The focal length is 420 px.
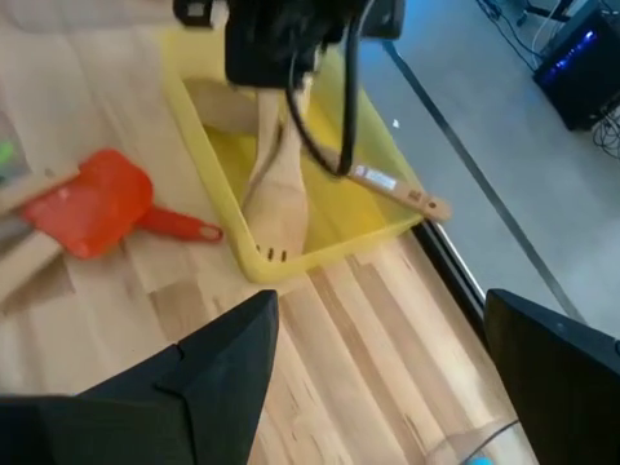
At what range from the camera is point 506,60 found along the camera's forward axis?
2.483m

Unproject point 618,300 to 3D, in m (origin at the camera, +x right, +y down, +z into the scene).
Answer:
(1.450, 0.320, 1.828)

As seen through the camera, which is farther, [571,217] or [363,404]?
[571,217]

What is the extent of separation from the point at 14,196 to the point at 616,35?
2.666 metres

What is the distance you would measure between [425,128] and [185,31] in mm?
1680

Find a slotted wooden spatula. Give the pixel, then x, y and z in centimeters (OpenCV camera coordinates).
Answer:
[277, 208], at (-2.8, -2.1, 38.1)

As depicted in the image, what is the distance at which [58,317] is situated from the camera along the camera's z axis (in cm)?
31.7

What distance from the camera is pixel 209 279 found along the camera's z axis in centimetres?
36.5

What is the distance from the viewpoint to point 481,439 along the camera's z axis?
374mm

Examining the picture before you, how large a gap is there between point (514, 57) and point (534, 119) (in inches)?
20.90

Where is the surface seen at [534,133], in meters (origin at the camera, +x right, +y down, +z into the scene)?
(1.246, -0.550, 2.213)

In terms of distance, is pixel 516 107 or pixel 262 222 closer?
pixel 262 222

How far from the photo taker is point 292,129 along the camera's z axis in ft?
1.359

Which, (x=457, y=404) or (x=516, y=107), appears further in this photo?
(x=516, y=107)

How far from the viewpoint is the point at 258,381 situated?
0.090 meters

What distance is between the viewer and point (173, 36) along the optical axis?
0.400m

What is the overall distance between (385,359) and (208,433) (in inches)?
13.32

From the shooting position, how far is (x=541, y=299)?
167.2 cm
